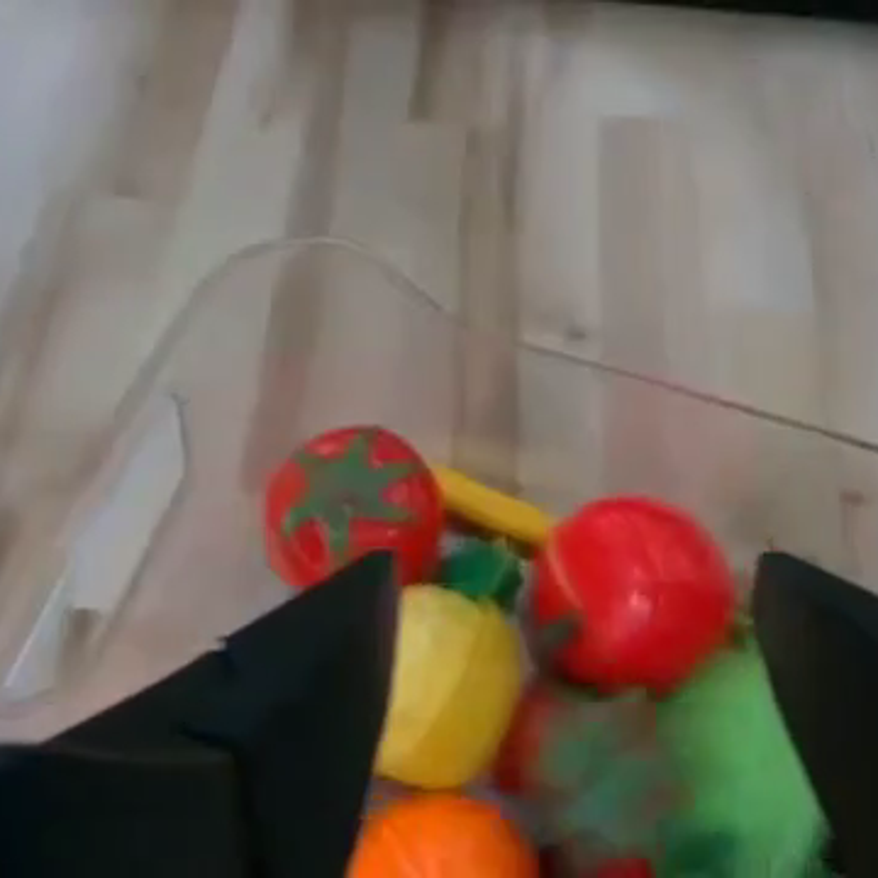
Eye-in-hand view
I need to move sideways to line up with the tomato at x=349, y=488, and the move is 6 cm to the left.
I need to move sideways to line up with the produce at x=459, y=642, and the move is 2 cm to the left.
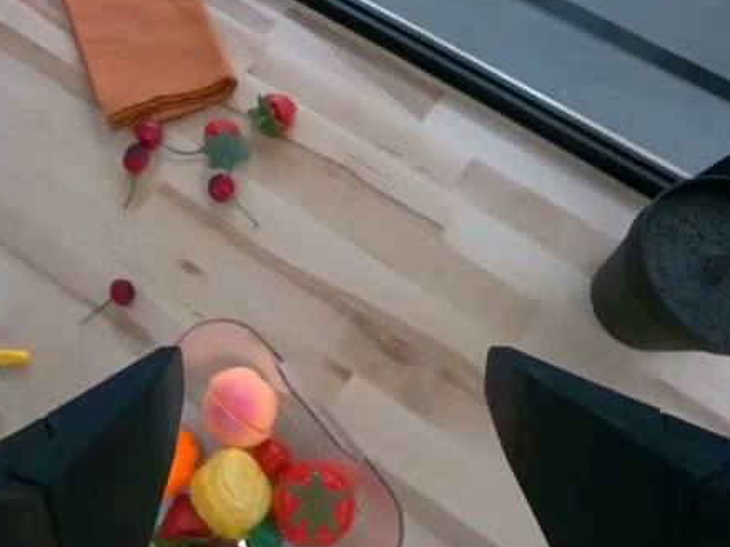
I need to move sideways to line up with the lemon at x=228, y=484, and the move is 5 cm to the left.
I need to move sideways to line up with the small red toy strawberry at x=273, y=113, and the move is 3 cm to the left.
